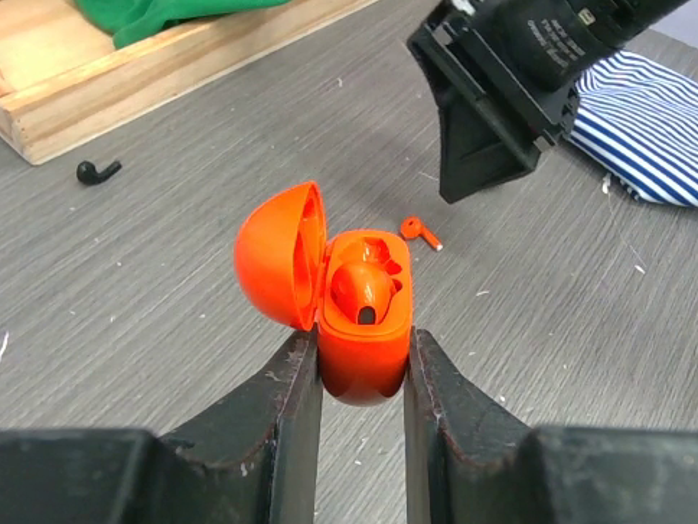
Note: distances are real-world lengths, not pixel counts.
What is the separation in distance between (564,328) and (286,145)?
0.25 m

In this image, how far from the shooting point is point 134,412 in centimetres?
31.0

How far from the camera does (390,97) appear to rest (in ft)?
1.66

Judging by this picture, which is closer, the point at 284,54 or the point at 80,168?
the point at 80,168

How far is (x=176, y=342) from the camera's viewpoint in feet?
1.11

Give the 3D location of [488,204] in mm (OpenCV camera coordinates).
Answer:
(107, -44, 431)

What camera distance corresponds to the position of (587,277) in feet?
1.29

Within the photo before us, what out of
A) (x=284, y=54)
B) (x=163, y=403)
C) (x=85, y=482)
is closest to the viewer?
(x=85, y=482)

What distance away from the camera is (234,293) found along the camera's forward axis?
363 millimetres

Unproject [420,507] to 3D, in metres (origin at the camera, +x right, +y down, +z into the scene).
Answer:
(0.011, 0.038, 0.087)

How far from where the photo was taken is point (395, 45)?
55.8cm

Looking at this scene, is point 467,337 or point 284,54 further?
point 284,54

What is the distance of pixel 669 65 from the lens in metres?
0.58

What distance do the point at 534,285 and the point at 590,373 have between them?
0.232 ft

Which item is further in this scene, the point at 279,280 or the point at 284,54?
the point at 284,54

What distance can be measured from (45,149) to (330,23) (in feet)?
0.98

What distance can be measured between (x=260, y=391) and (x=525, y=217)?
0.36m

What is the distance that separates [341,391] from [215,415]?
0.139ft

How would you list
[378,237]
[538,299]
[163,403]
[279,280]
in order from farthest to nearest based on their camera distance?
[538,299]
[163,403]
[378,237]
[279,280]

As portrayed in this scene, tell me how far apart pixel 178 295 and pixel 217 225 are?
0.06 meters

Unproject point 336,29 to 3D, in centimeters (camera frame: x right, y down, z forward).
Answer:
(-1.2, -23.1, 56.8)

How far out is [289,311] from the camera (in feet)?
0.38

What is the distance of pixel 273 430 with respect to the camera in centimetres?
7.9
